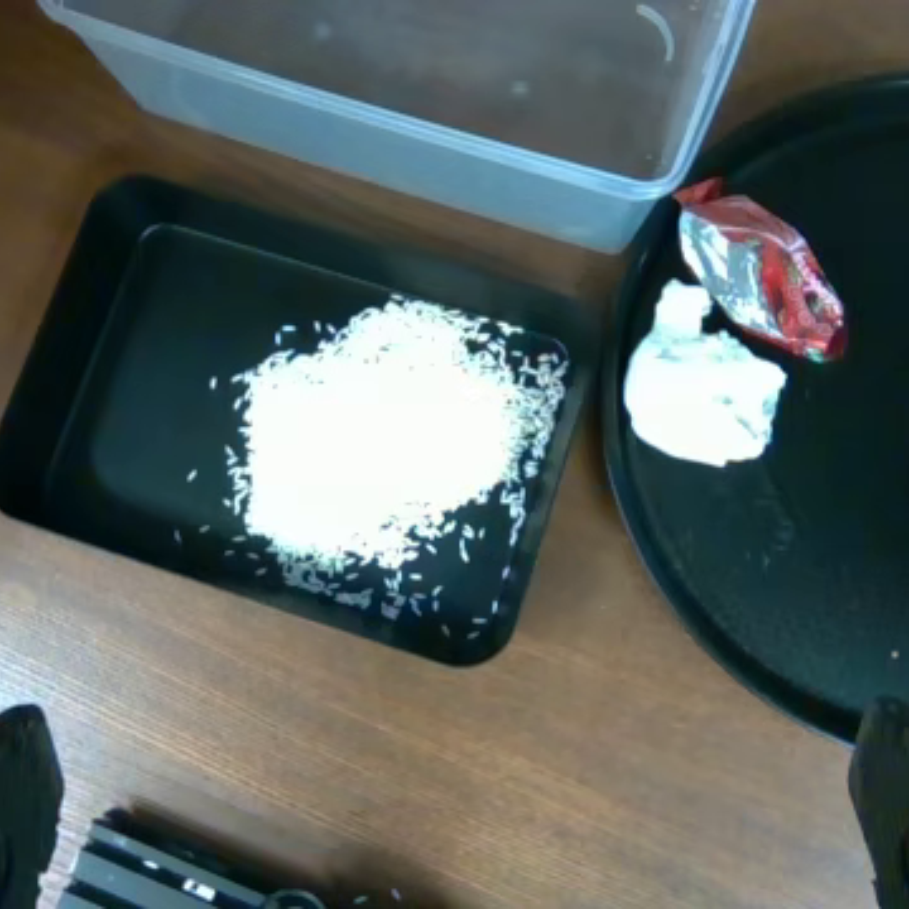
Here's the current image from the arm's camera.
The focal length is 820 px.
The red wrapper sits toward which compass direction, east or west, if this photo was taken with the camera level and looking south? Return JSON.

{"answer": "west"}

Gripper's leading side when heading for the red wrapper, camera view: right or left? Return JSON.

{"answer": "right"}

